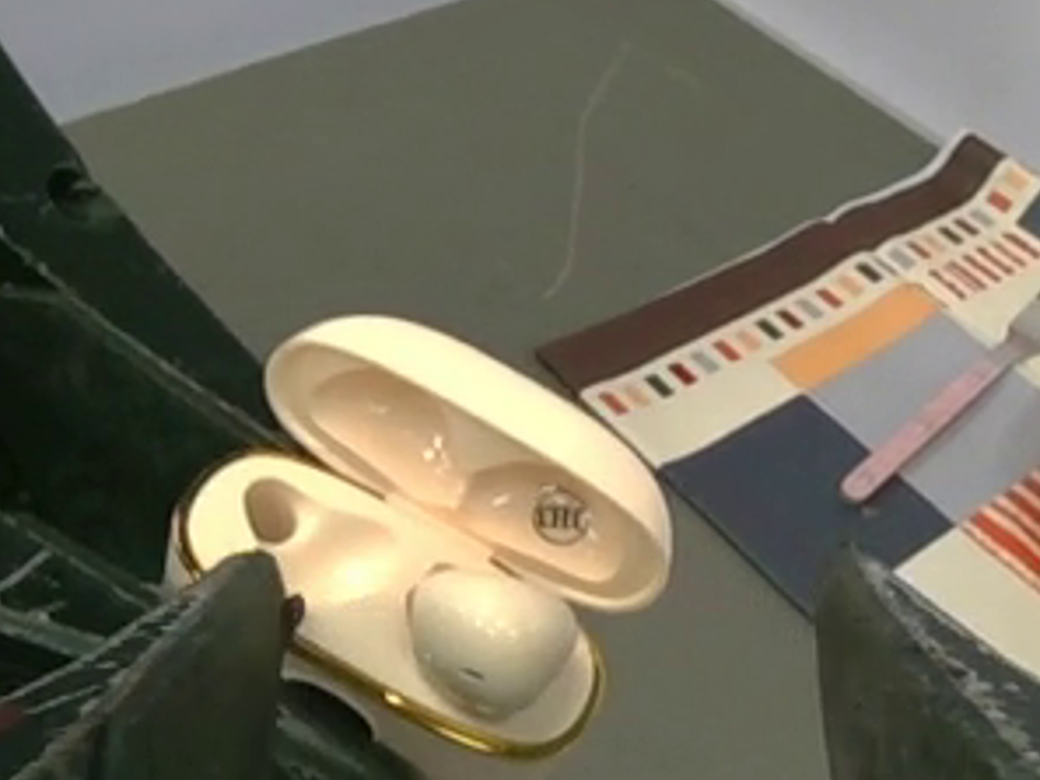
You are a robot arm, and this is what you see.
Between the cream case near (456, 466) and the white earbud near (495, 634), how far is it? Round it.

Going straight from the white earbud near (495, 634) to the cream case near (456, 466) covers 1in.

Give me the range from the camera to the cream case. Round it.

Along the camera's viewing axis, the cream case is 7in out.

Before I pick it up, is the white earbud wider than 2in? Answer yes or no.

No.

